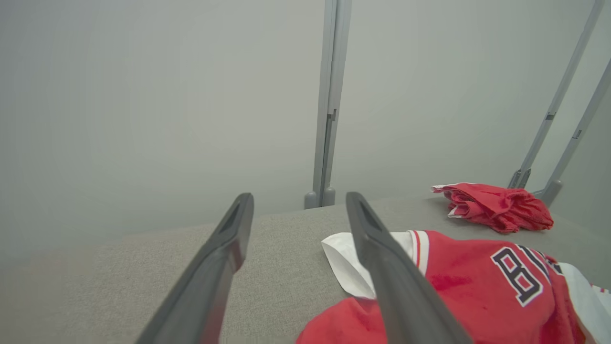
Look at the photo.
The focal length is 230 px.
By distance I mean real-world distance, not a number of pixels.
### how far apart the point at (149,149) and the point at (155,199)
13.7 cm

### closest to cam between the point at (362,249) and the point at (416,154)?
The point at (362,249)

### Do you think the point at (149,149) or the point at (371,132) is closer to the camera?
The point at (149,149)

